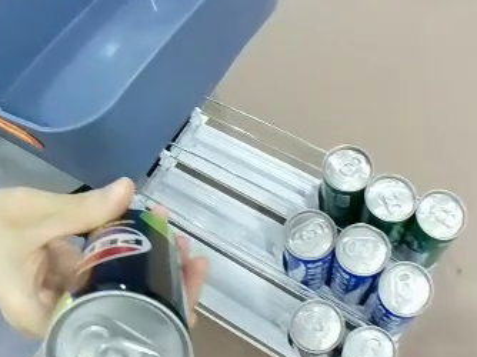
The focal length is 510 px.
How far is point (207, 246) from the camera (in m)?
0.645
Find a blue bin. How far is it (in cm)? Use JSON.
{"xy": [90, 59], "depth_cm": 50.5}
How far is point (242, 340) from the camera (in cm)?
59.8
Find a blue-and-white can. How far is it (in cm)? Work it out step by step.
Pixel: (309, 230)
Edges: (283, 248), (333, 251)
Size in pixels = sqrt((333 - 283)^2 + (251 - 248)^2) = 50 px
True size ≈ 4.8 cm
Depth = focal length * true size / size in pixels = 510 * 4.8 / 50 = 49.0 cm
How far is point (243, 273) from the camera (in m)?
0.622
